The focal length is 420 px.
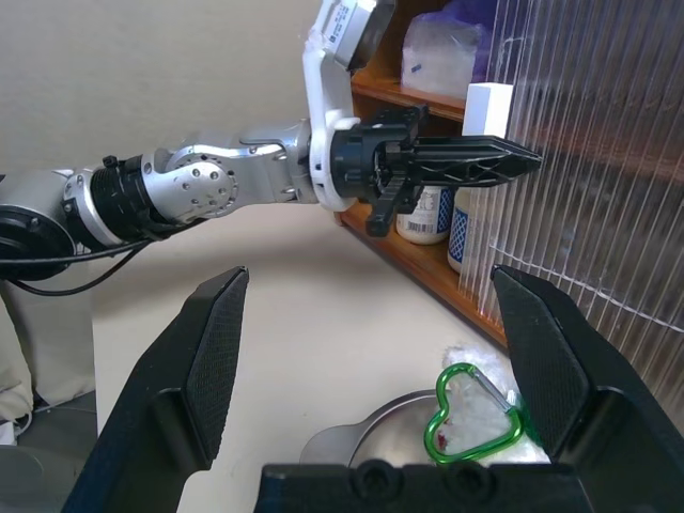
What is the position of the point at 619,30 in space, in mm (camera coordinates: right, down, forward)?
(133, -106, 200)

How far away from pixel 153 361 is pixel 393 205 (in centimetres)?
18.1

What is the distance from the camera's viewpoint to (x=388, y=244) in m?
0.422

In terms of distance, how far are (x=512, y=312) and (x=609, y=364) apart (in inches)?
1.13

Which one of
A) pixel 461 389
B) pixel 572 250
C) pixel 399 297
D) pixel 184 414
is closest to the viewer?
pixel 184 414

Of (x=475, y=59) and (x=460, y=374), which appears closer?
(x=460, y=374)

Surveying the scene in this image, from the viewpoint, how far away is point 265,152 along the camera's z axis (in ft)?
0.894

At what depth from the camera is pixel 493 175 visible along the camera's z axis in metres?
0.243

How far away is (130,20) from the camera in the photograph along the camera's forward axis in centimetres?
67.6

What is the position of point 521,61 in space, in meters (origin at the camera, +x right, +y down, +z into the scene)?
(0.105, -0.111, 0.243)

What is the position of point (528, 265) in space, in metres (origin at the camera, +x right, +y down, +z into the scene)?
(0.125, 0.007, 0.279)

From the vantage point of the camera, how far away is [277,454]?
10.24 inches

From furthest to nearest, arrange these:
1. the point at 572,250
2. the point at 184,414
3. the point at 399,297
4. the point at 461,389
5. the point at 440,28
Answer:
1. the point at 399,297
2. the point at 440,28
3. the point at 572,250
4. the point at 461,389
5. the point at 184,414

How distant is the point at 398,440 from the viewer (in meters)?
0.252

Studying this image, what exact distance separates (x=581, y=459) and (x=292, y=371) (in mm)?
261

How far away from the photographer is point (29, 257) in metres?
0.288

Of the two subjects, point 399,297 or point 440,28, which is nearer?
point 440,28

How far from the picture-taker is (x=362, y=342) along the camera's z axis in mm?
340

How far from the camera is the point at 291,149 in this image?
0.886 ft

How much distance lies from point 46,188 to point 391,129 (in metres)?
0.243

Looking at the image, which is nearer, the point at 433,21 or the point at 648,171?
the point at 648,171

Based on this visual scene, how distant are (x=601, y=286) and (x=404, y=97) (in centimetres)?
20.2

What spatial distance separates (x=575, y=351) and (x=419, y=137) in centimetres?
21.0
